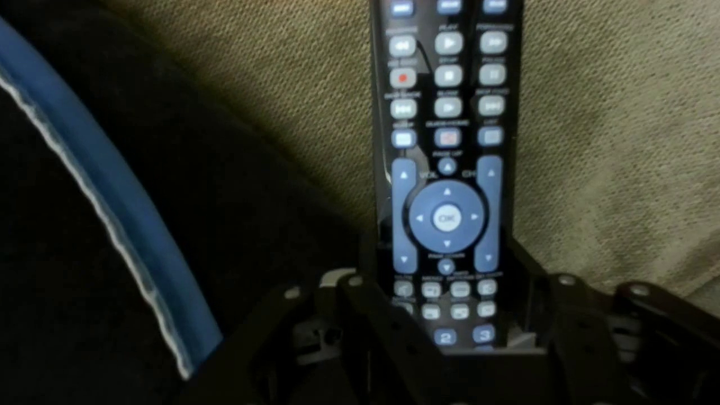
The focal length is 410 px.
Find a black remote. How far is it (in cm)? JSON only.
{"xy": [446, 41], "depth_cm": 13.2}
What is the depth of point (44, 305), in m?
0.12
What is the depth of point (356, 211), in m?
0.27
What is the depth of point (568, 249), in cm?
26.6
